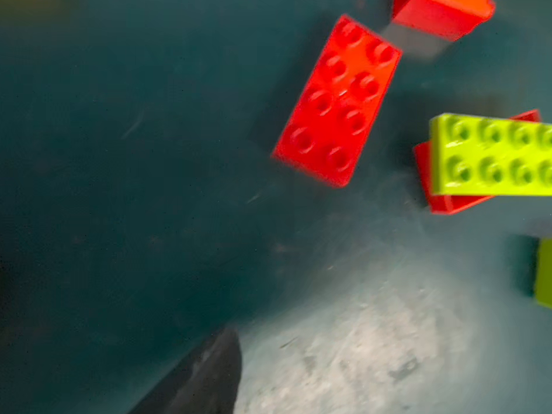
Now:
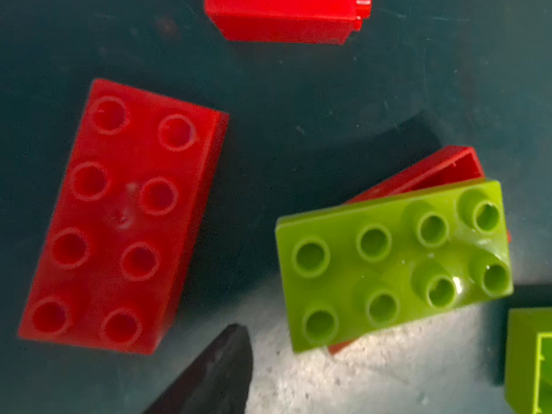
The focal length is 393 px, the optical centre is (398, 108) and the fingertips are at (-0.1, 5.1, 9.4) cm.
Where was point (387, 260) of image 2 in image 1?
[498, 150]
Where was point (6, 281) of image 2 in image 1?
[247, 129]
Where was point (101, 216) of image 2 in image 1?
[337, 90]
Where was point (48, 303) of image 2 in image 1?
[303, 130]
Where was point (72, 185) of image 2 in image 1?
[324, 67]
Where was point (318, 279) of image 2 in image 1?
[462, 149]
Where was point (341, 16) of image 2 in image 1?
[478, 12]
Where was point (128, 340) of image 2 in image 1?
[343, 166]
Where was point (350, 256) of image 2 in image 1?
[479, 141]
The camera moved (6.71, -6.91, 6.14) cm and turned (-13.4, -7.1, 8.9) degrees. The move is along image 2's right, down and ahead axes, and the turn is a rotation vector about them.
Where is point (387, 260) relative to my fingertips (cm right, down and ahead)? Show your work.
In image 1: (498, 150)
Lens distortion: small
Without the rotation = (498, 150) rotated by (13.4, 7.1, -8.9) degrees = (551, 37)
Shift in y = 37 - 260 = -223 px
Pixels from centre = 37 - 108 = -71 px
Depth = (focal length × move down - pixels from centre × move ahead) / shift = (393 × (-6.91) - (-71) × 6.14) / (-223) = (-2715.63 - (-435.94)) / (-223) = -2279.69 / (-223) = 10.2 cm
Right of the camera ≈ -0.3 cm
Down from the camera ≈ 3.7 cm
Offset = (right, down, depth) - fingertips = (-0.3, 3.7, 10.2) - (-0.1, 5.1, 9.4) = (-0.2, -1.4, 0.8) cm
Between the fingers? maybe
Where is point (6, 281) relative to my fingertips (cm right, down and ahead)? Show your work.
In image 1: (247, 129)
Lens distortion: small
Without the rotation = (247, 129) rotated by (13.4, 7.1, -8.9) degrees = (297, 56)
Shift in x = 297 - 6 = 291 px
Pixels from centre = 297 - 398 = -101 px
Depth = (focal length × move right - pixels from centre × move ahead) / shift = (393 × 6.71 - (-101) × 6.14) / 291 = (2637.03 - (-620.14)) / 291 = 3257.17 / 291 = 11.2 cm
Right of the camera ≈ -11.2 cm
Down from the camera ≈ 4.6 cm
Offset = (right, down, depth) - fingertips = (-11.2, 4.6, 11.2) - (-0.1, 5.1, 9.4) = (-11.1, -0.5, 1.8) cm
Between the fingers? no
